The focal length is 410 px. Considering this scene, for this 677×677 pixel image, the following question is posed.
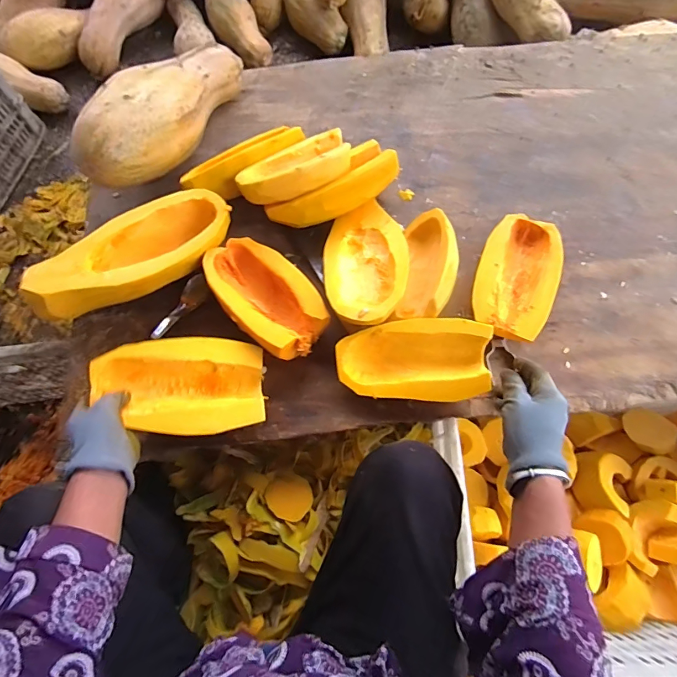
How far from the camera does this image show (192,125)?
2.226 feet

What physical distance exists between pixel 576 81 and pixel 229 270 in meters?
0.728

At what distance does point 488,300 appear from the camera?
0.568m

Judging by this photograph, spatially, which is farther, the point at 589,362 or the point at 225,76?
the point at 225,76

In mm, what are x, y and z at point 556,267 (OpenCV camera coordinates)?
(308, -101, 585)

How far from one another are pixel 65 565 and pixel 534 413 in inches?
18.36

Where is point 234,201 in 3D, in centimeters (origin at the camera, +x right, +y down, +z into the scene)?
(-16.9, -22.2, 67.1)

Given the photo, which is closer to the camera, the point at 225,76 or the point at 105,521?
the point at 105,521

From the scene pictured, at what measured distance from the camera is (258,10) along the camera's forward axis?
4.023 feet

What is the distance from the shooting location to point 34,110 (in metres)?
1.159

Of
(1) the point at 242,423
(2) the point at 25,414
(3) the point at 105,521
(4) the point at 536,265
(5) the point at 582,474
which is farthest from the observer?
(2) the point at 25,414

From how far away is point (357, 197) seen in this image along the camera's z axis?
62.5 centimetres

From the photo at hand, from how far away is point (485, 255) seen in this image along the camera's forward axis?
1.949 ft

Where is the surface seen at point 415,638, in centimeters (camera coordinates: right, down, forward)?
(7.4, 29.0, 40.0)

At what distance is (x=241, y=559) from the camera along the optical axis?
24.55 inches

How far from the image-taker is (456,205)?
0.680 meters

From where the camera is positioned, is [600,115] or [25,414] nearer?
[600,115]

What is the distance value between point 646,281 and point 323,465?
56.9 centimetres

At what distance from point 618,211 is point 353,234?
1.431 feet

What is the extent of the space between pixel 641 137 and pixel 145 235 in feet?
2.744

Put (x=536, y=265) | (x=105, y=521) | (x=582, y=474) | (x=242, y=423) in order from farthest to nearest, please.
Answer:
1. (x=582, y=474)
2. (x=536, y=265)
3. (x=242, y=423)
4. (x=105, y=521)

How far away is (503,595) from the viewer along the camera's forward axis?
15.04 inches

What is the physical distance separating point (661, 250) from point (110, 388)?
829 millimetres
